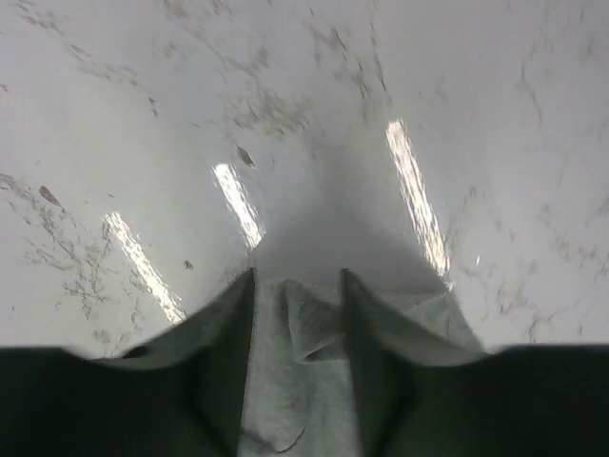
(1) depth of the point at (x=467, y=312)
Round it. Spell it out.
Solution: twenty-two centimetres
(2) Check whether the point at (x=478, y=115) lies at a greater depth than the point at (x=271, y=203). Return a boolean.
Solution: false
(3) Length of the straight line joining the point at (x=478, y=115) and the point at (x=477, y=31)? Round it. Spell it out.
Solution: four centimetres
